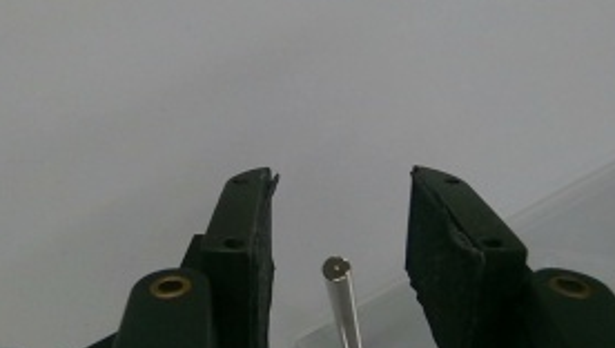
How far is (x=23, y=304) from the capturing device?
0.551 feet

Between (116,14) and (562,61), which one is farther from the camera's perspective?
(116,14)

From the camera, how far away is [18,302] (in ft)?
0.553

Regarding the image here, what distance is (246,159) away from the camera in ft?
0.629

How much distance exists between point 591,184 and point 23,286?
21.1 centimetres

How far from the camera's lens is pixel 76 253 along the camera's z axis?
0.176 metres

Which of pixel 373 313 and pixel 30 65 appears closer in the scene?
pixel 373 313

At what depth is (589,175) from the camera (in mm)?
182

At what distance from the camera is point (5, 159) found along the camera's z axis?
0.197 m

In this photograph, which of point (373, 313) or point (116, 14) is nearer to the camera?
point (373, 313)

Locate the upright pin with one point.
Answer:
(344, 315)

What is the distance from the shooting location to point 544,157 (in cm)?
18.6

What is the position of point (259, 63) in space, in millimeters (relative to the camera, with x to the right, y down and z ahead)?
(-21, -49, 214)

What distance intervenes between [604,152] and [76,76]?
0.222 meters

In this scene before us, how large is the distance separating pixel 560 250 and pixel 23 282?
19.1 cm

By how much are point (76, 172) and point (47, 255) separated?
0.035 meters

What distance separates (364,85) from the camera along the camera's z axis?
8.11 inches

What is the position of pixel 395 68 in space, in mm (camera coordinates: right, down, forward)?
(37, -45, 209)
